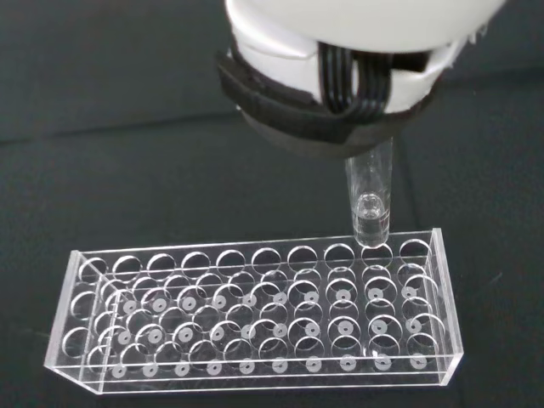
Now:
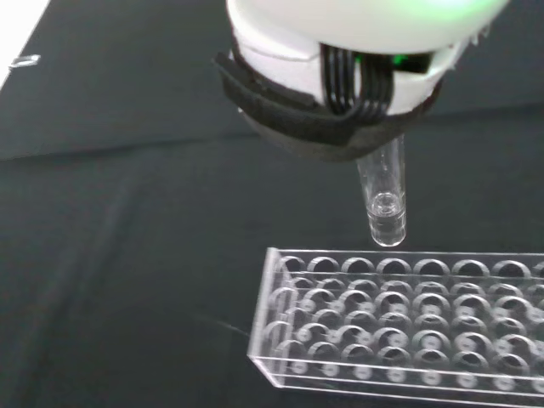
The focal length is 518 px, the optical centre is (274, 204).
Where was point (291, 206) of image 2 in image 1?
[120, 205]
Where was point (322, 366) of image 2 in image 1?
[142, 367]
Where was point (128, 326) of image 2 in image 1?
out of view
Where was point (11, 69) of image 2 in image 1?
out of view
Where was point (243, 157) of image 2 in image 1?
[71, 158]
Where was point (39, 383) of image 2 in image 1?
out of view
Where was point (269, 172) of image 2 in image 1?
[98, 171]
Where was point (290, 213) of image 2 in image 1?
[118, 213]
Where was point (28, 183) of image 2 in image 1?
out of view
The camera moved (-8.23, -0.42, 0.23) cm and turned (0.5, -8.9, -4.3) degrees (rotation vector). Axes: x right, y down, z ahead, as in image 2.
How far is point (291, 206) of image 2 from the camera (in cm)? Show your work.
Match in image 1: (120, 205)
Lens distortion: small
Without the rotation = (120, 205) rotated by (-0.5, 8.9, 4.3) degrees = (204, 201)
Disparity in x = 204 - 291 = -87 px
Pixels from centre = 204 - 274 = -70 px
Depth = (focal length * move right - pixels from centre * move ahead) / disparity = (518 * (-8.23) - (-70) * 0.23) / (-87) = (-4263.14 - (-16.1)) / (-87) = -4247.04 / (-87) = 48.8 cm
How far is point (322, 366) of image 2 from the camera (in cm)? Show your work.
Match in image 1: (142, 367)
Lens distortion: small
Without the rotation = (142, 367) rotated by (-0.5, 8.9, 4.3) degrees = (213, 360)
Disparity in x = 213 - 322 = -109 px
Pixels from centre = 213 - 274 = -61 px
Depth = (focal length * move right - pixels from centre * move ahead) / disparity = (518 * (-8.23) - (-61) * 0.23) / (-109) = (-4263.14 - (-14.03)) / (-109) = -4249.11 / (-109) = 39.0 cm
